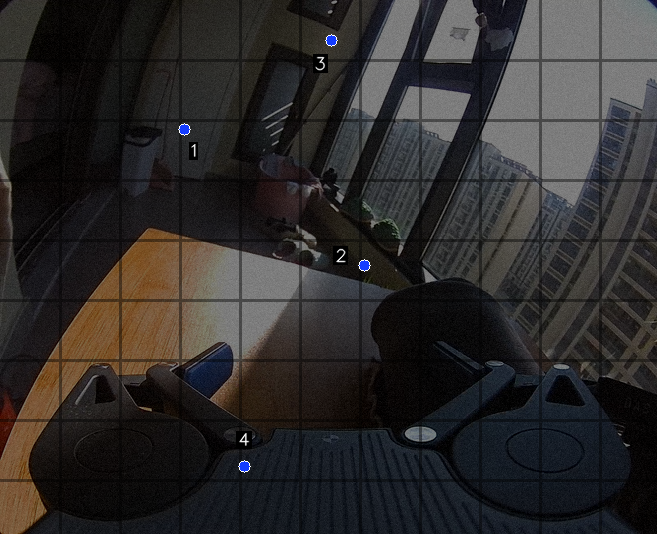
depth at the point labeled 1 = 1.9 m
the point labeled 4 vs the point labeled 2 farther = the point labeled 2
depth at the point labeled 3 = 1.9 m
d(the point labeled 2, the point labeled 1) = 1.6 m
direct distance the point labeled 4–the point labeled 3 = 2.6 m
